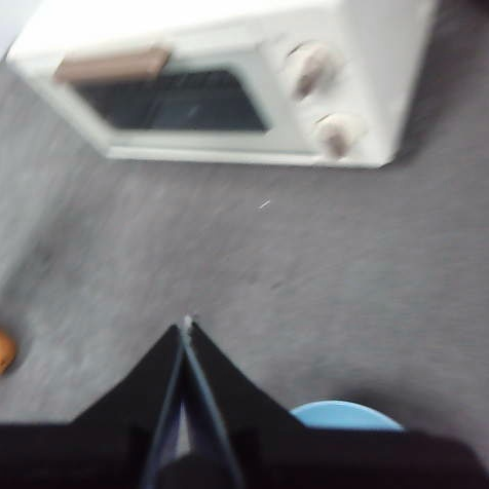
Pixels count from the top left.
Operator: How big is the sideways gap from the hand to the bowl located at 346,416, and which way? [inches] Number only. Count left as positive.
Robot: -4.4
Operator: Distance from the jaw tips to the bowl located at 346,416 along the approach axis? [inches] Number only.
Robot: 5.7
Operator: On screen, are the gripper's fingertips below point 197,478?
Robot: no
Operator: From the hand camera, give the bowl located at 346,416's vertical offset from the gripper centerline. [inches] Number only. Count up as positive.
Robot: -6.2
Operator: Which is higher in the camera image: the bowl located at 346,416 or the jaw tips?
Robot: the jaw tips
